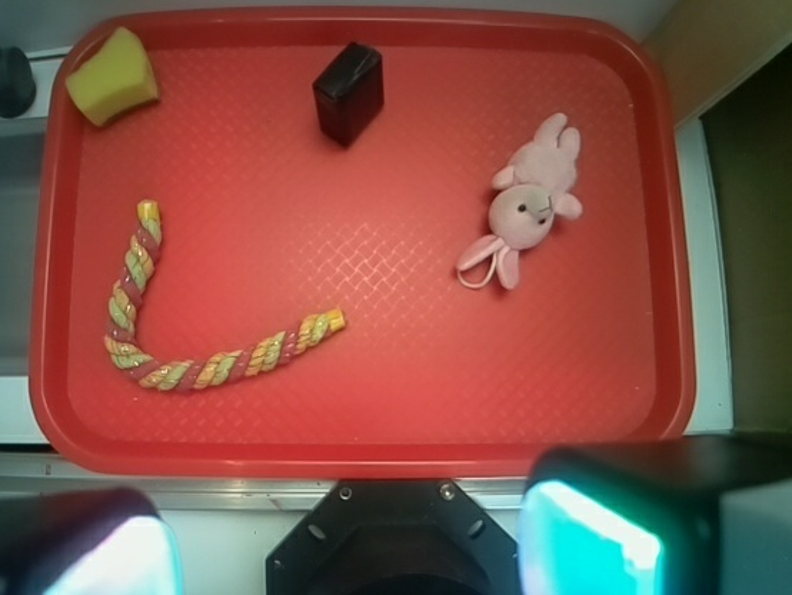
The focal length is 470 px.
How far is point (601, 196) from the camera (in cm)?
29.9
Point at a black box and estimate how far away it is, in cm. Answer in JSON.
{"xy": [349, 92], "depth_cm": 25.4}
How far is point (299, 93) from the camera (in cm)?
30.1
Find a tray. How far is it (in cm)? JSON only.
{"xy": [363, 455], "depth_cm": 27.5}
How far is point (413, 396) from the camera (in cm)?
28.6
